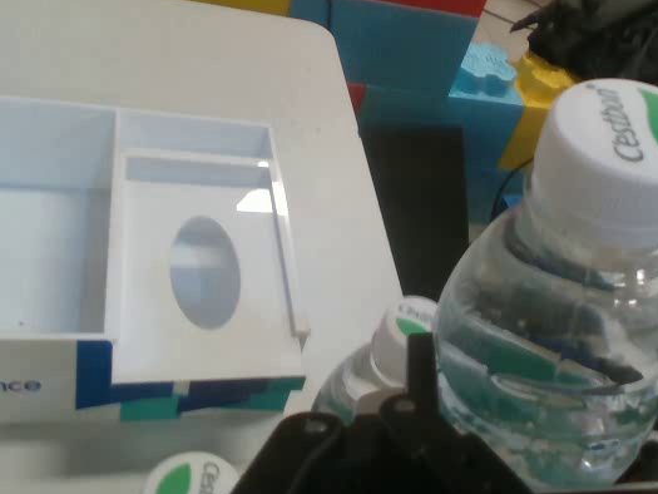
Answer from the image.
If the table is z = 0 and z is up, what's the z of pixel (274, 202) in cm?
7.7

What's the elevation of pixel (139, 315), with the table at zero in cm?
7.5

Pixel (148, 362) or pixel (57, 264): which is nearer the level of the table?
pixel (57, 264)

